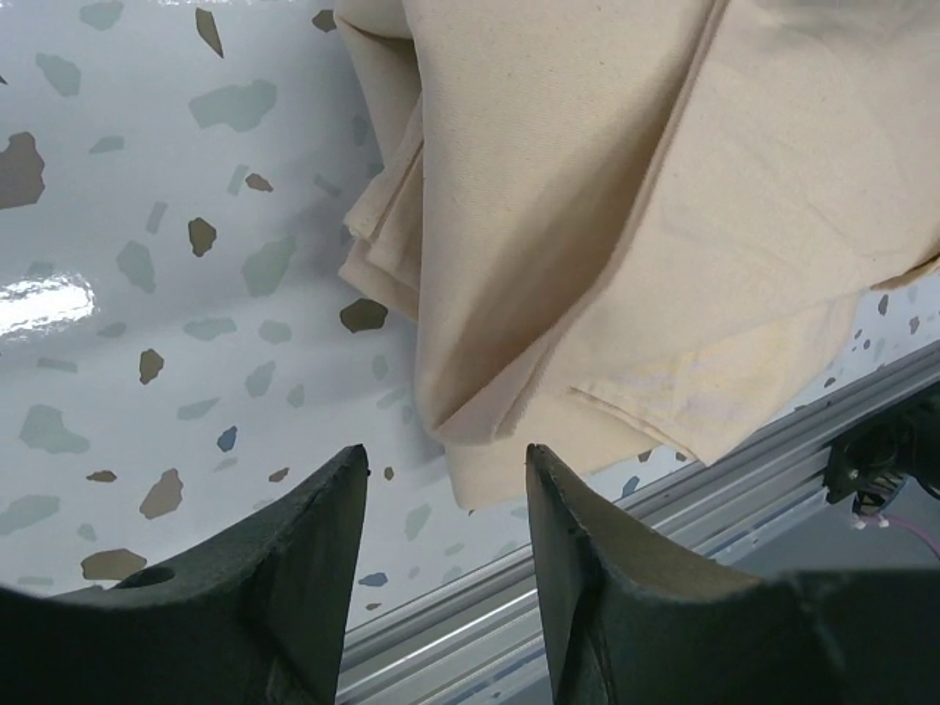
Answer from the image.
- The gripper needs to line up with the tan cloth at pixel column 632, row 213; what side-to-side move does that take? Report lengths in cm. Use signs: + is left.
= -5.4
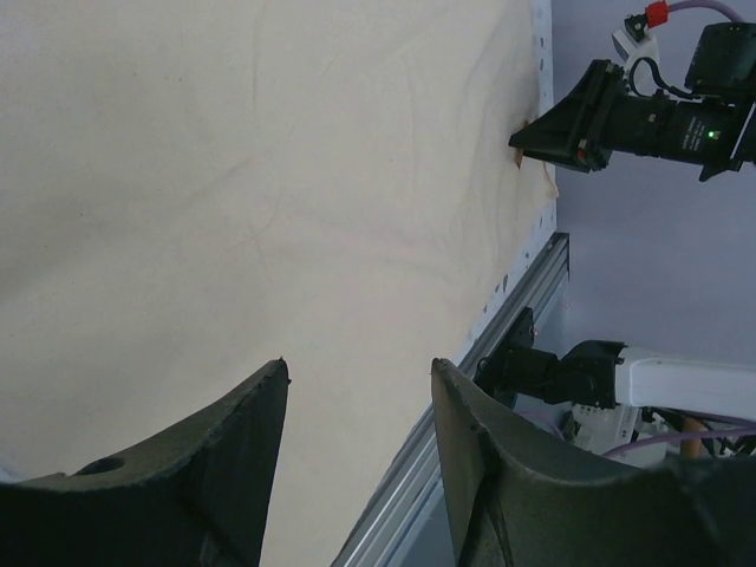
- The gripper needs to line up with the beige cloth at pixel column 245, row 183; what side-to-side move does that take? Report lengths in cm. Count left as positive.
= 7.0
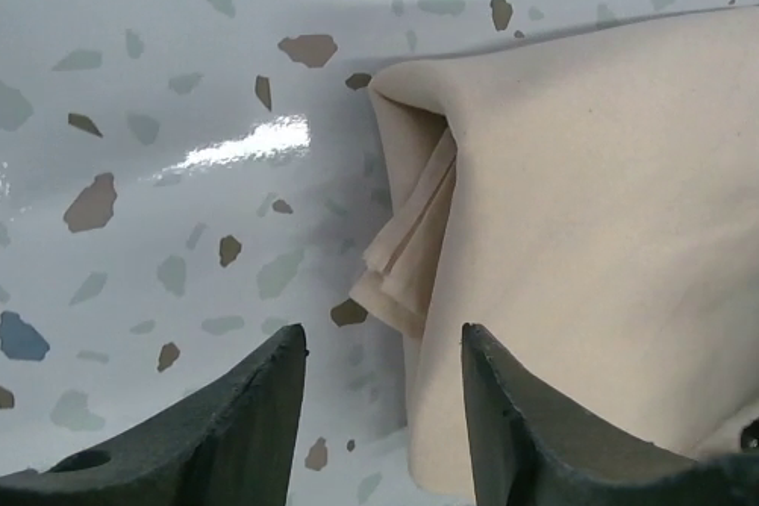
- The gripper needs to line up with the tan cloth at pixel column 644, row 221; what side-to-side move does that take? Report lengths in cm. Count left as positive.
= -10.2
